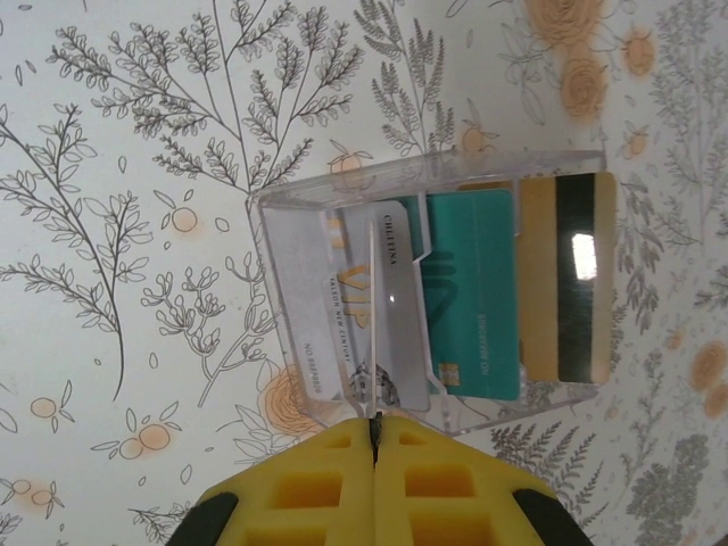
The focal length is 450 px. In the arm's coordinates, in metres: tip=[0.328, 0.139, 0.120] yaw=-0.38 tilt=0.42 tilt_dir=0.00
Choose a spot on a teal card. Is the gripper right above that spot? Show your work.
Teal card: at (469, 272)
Going straight down, the gripper lands at: (271, 293)
Offset right in the picture ≈ 0.064 m
Offset up in the picture ≈ 0.014 m
Picture right, in the arm's axes = (cos(yaw), sin(yaw)) = (cos(-0.38), sin(-0.38)) = (0.929, -0.371)
Picture up, in the arm's axes = (-sin(yaw), cos(yaw)) = (0.371, 0.929)
Move = offset right × picture right + offset up × picture up = 0.064 × (0.929, -0.371) + 0.014 × (0.371, 0.929) = (0.065, -0.011) m
Target = tip + move = (0.328, 0.139) + (0.065, -0.011) = (0.393, 0.128) m
Distance to move = √(0.065² + (-0.011)²) = 0.066 m
Lined up (within 0.02 m)? 0.066 ≥ 0.02, so no
